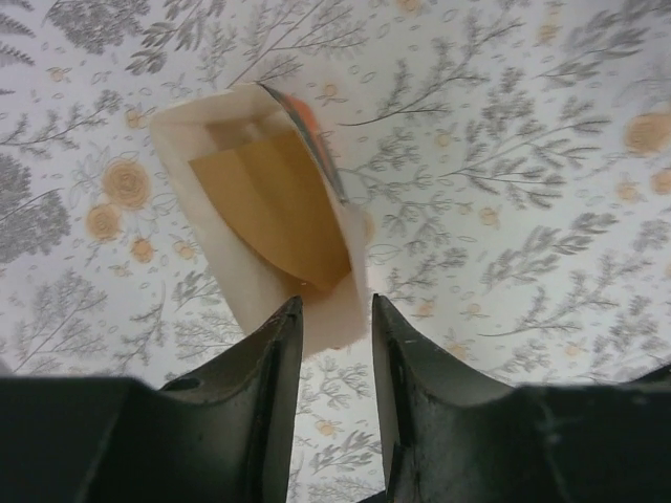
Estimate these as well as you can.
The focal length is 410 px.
Q1. Find the depth of the point at (529, 137). (Unit: mm)
A1. 294 millimeters

Q2. Which lies at the greater depth: the point at (214, 315) or the open white filter box at (184, 136)?
A2. the point at (214, 315)

Q3. Where along the depth axis is the point at (284, 136), counting from the camera? (Unit: mm)
A3. 285 millimeters

Q4. Can you tell how far the brown coffee filter at (275, 210) is from the camera? (Unit: mm)
A4. 255 millimeters

Q5. Which lies at a shorter distance from the camera: the point at (66, 49) or the point at (338, 471)?
A5. the point at (66, 49)

Q6. What is the distance between the open white filter box at (184, 136) and the brown coffee filter at (275, 210), measured point to point? (Unit: mm)
A6. 71 millimeters

Q7. dist the point at (338, 471) to the point at (214, 315)? (Unit: mm)
A7. 189 millimeters

Q8. If I'm looking through this camera, how far away is the point at (85, 83)? (Unit: mm)
A8. 310 millimeters

